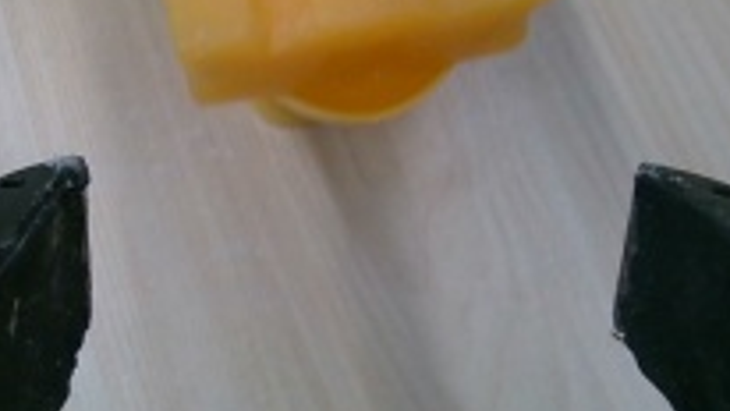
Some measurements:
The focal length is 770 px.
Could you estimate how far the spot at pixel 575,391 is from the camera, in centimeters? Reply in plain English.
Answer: The spot at pixel 575,391 sits 21.1 cm from the camera.
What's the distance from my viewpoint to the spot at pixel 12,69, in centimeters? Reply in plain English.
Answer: The spot at pixel 12,69 is at a depth of 21.8 cm.
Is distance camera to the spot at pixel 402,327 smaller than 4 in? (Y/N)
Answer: N
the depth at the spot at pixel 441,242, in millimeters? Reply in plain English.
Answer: The spot at pixel 441,242 is at a depth of 216 mm.
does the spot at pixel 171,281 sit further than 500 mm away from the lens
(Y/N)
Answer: N
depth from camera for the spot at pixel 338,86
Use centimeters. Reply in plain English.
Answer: The spot at pixel 338,86 appears at a camera distance of 16.0 cm.
